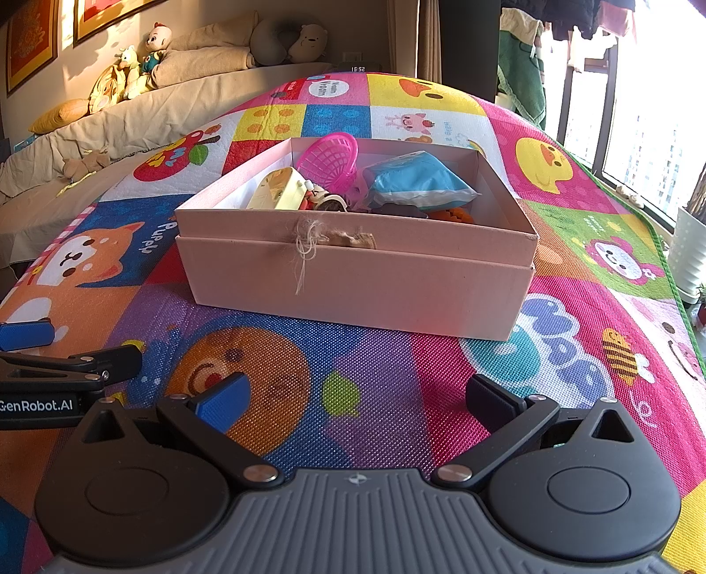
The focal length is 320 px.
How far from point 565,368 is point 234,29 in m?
1.527

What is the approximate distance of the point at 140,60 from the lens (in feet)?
3.329

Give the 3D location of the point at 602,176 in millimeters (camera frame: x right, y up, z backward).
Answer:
(1988, 975, -1977)

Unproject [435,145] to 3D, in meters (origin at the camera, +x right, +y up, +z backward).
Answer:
(0.077, 0.147, -0.289)

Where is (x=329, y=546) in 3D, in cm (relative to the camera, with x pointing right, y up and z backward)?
(-0.4, -3.7, -3.8)

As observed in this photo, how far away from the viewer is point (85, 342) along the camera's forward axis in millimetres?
170

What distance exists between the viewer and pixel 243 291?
18.4cm

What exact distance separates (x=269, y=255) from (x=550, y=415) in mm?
144

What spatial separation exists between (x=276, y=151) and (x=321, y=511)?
0.981 ft

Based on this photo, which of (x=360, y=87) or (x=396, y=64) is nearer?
(x=360, y=87)

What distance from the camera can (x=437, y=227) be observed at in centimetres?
14.3

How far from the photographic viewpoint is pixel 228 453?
6.0cm

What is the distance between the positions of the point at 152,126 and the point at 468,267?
1.473m

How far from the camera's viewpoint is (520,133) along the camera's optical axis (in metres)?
0.457

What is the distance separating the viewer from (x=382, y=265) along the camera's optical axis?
157mm

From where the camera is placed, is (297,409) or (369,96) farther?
(369,96)

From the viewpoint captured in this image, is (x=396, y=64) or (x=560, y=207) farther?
(x=396, y=64)

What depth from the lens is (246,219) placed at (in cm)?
15.7

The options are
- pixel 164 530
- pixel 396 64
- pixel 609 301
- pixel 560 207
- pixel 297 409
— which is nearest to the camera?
pixel 164 530

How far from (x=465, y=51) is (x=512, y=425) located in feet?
3.835

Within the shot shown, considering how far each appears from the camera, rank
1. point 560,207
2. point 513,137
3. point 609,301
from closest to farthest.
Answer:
point 609,301 < point 560,207 < point 513,137

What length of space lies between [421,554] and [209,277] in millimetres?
182

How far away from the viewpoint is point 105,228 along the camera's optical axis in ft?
1.013
